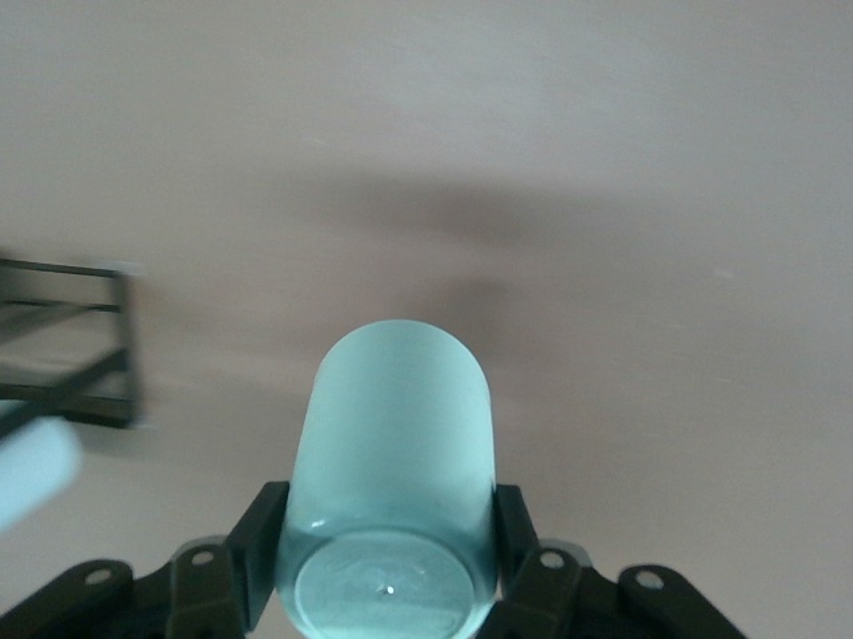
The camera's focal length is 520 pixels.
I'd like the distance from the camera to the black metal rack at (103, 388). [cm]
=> 40.6 cm
